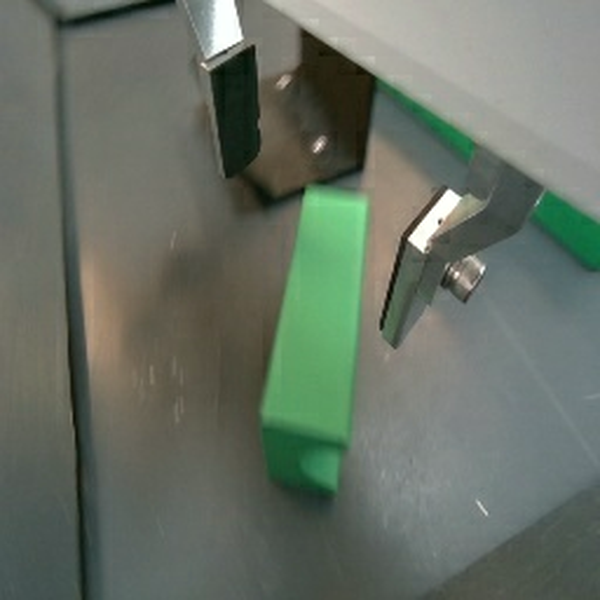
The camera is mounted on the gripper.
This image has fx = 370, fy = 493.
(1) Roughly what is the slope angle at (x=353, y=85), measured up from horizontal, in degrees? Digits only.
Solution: 89
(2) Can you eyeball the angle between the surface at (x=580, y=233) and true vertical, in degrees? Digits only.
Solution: 2
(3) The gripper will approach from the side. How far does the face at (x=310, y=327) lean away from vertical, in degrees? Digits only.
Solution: 90
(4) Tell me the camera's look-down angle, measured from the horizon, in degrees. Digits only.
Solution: 54
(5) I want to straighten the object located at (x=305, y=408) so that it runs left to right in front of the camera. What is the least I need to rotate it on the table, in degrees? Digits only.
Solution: 79
